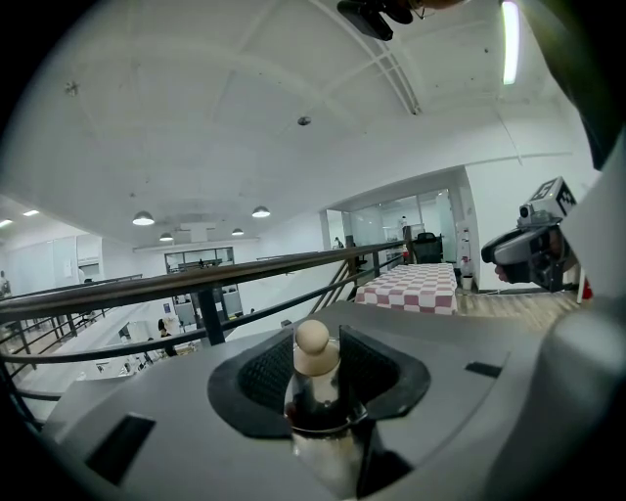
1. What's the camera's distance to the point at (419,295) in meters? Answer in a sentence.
Along the camera's viewing axis, the point at (419,295) is 0.72 meters out.
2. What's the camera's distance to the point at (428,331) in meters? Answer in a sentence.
Along the camera's viewing axis, the point at (428,331) is 0.38 meters out.
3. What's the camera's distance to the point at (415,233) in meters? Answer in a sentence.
Along the camera's viewing axis, the point at (415,233) is 4.04 meters out.
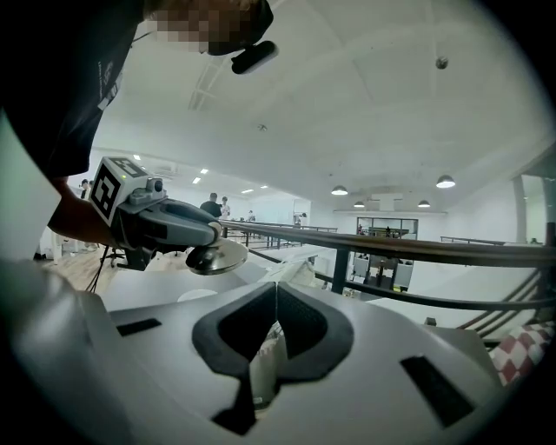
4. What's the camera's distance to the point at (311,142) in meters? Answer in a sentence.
Along the camera's viewing axis, the point at (311,142) is 3.27 meters out.
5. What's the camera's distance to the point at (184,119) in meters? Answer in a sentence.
Along the camera's viewing axis, the point at (184,119) is 1.99 meters out.
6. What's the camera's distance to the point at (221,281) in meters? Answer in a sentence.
Along the camera's viewing axis, the point at (221,281) is 0.58 meters out.
